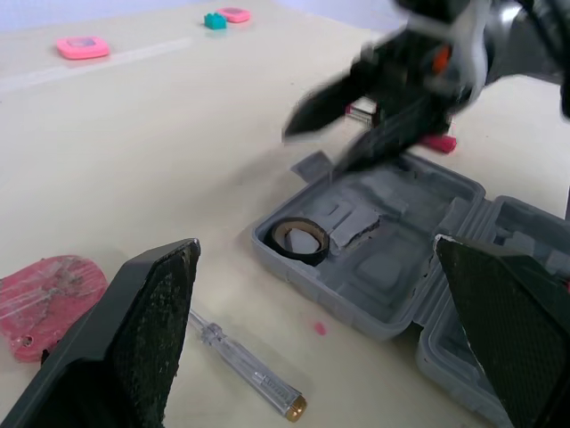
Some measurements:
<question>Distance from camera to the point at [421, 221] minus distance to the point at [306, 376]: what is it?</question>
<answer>95 mm</answer>
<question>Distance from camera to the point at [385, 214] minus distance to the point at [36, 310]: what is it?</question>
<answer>100 mm</answer>
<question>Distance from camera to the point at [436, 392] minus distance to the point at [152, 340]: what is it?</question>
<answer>122 mm</answer>
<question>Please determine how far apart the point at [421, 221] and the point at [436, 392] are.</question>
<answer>134 mm</answer>
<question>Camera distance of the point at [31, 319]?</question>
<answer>184 mm</answer>
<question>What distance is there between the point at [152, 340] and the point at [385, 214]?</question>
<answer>245 mm</answer>
